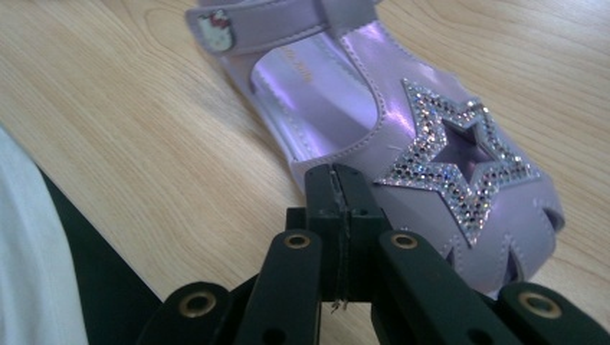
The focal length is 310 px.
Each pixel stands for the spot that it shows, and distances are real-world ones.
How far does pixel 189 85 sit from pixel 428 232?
0.137m

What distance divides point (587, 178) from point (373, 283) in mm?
125

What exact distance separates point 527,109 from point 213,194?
15.4cm

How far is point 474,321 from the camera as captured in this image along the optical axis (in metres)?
0.048

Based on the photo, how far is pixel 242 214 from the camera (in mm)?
138

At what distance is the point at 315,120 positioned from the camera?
4.70 inches

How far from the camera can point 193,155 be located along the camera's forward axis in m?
0.149

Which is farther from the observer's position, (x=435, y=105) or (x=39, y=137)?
(x=39, y=137)

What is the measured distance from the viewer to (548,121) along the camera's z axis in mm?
147

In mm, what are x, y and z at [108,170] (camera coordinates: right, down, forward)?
(-93, -1, 148)

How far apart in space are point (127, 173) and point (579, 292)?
0.198 metres

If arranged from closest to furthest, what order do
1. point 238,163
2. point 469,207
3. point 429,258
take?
point 429,258, point 469,207, point 238,163

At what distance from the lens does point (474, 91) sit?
0.155 m

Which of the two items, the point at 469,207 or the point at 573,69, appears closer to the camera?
the point at 469,207

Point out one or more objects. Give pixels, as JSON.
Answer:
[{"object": "glittery star", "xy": [453, 166]}]

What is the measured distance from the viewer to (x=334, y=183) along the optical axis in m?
0.095

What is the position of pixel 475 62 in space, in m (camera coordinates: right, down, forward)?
(0.089, -0.057, 0.161)

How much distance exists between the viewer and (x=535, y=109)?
0.490 feet
